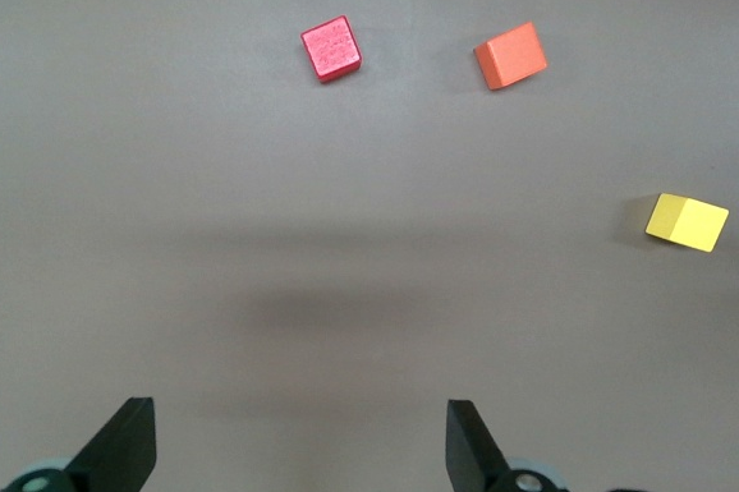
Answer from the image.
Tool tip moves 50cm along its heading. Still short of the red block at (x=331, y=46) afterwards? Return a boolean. false
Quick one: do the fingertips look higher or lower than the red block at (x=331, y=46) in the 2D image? lower
